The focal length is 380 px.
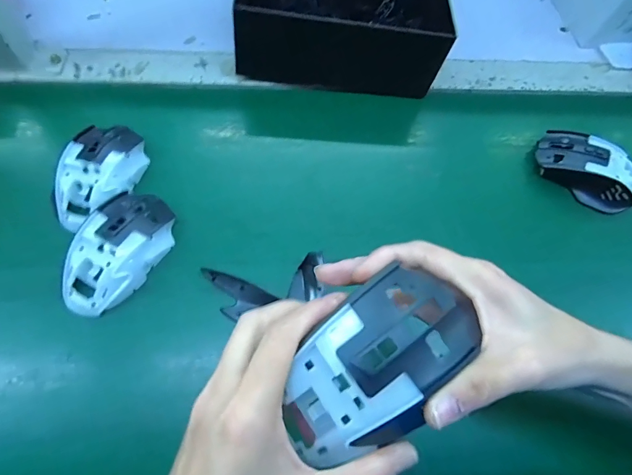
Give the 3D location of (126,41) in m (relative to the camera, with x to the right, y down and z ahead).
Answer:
(-0.236, -0.244, 0.450)

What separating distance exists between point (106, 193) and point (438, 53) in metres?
0.37

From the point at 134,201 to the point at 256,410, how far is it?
0.25 metres

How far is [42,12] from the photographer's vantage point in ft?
1.50

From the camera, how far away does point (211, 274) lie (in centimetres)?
34.0

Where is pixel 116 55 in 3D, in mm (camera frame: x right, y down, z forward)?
(-243, -220, 440)

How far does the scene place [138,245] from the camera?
322mm

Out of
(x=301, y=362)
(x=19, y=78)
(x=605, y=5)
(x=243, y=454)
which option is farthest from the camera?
(x=605, y=5)

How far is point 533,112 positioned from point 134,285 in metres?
0.51

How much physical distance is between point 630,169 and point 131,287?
510mm

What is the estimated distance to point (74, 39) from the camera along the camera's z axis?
1.443ft

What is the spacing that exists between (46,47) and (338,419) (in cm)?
51.5

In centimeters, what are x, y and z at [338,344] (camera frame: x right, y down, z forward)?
(1.0, 5.0, 18.4)

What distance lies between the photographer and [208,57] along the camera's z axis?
454 millimetres

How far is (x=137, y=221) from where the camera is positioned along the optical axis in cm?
33.2

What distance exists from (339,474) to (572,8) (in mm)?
660

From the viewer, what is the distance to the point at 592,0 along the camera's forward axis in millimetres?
505

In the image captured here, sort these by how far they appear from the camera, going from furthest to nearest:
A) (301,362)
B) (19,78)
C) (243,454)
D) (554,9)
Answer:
1. (554,9)
2. (19,78)
3. (301,362)
4. (243,454)

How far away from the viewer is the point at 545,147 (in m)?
0.43

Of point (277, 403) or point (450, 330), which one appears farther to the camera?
point (450, 330)

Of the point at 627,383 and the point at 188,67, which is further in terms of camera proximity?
the point at 188,67

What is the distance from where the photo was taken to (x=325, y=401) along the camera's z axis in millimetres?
183

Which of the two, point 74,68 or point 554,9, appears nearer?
point 74,68
